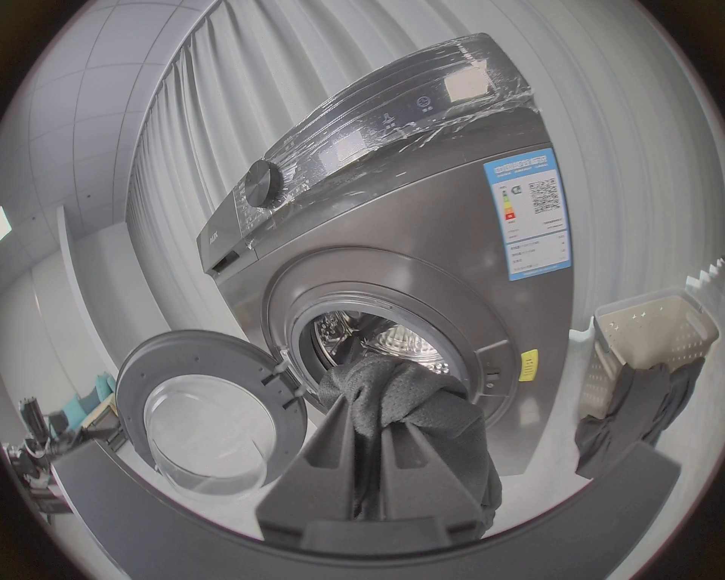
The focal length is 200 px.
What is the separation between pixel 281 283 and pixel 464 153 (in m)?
0.29

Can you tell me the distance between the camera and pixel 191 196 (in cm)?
100.2

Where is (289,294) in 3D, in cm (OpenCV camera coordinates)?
(-12.1, 0.7, 30.8)

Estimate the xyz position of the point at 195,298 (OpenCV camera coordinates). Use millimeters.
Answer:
(-1623, 81, 1542)

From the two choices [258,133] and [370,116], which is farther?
[258,133]

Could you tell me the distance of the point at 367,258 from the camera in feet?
0.72

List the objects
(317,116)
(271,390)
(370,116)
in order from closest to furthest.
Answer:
(370,116) → (317,116) → (271,390)

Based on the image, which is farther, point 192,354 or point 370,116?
point 192,354

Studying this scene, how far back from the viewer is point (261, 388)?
0.36 m

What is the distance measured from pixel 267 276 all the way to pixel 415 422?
0.967 ft

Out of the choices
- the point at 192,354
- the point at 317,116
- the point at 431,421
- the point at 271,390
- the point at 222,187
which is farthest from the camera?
the point at 222,187

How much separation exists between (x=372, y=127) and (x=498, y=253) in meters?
0.16

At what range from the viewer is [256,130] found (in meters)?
0.70

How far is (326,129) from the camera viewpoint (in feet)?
0.54

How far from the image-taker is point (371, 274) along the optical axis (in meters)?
0.23

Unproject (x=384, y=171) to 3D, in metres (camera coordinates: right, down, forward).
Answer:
(0.019, -0.109, 0.163)

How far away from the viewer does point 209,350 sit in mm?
305

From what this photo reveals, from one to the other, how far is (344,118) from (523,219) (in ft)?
0.63

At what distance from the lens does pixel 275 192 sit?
0.21 meters

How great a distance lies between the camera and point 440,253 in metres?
0.18

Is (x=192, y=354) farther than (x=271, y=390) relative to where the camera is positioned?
No

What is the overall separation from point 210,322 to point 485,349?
6.926 feet

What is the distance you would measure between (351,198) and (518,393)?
33.2 centimetres
